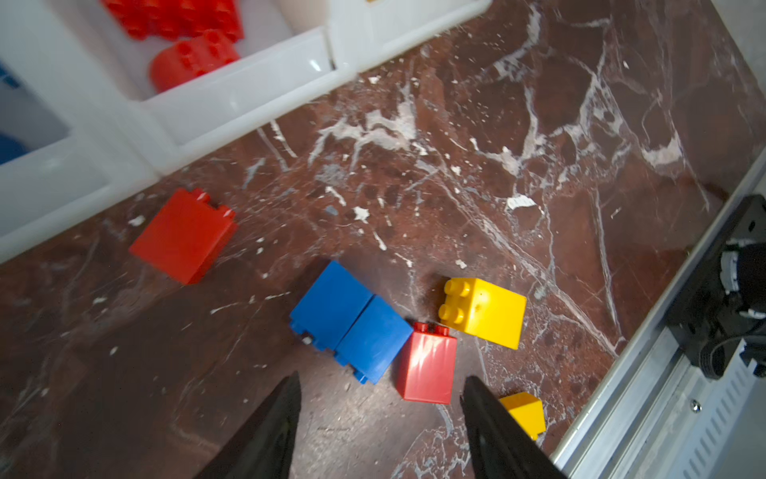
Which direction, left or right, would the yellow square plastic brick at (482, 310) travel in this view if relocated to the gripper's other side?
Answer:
Left
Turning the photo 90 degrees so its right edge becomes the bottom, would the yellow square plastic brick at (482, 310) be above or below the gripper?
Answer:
Below
